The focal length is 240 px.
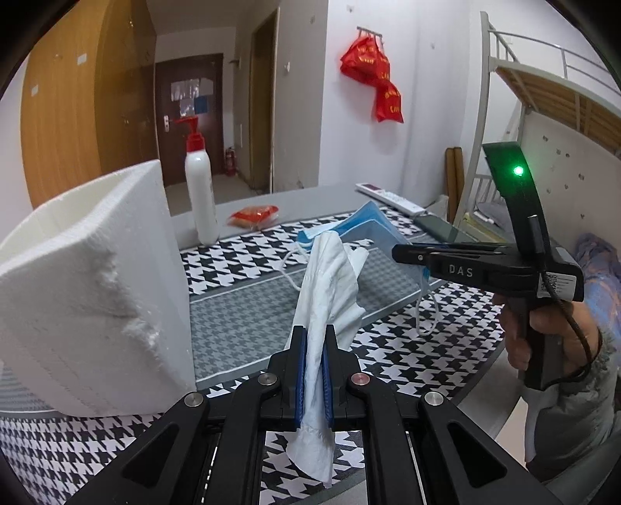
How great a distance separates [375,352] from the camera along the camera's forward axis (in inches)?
8.50

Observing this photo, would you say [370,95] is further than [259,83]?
No

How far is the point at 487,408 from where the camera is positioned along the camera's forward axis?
154mm

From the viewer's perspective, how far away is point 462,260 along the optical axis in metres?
0.14

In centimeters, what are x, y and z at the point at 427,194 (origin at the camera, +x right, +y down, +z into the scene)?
(108.4, -71.9, 199.1)

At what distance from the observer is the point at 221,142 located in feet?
10.37

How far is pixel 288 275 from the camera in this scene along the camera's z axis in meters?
0.30

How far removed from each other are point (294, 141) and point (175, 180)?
2.60 meters

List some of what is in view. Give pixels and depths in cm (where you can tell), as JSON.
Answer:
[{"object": "houndstooth mat", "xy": [241, 330], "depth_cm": 23.1}, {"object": "white foam box", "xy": [89, 288]}, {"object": "mask", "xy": [369, 229], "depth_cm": 23.9}, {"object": "white tissue", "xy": [330, 280], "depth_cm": 13.1}]

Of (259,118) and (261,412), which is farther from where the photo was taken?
(259,118)

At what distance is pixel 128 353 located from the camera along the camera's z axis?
101mm

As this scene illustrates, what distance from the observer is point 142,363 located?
109mm

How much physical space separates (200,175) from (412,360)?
0.35m

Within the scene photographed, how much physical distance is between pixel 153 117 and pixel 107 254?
3.83 m

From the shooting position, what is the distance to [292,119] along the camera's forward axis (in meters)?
1.48

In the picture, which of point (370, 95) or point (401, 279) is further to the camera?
point (370, 95)

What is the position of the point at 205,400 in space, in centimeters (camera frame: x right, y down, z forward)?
(-3.3, 4.0, 6.1)

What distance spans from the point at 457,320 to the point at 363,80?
4.774 feet
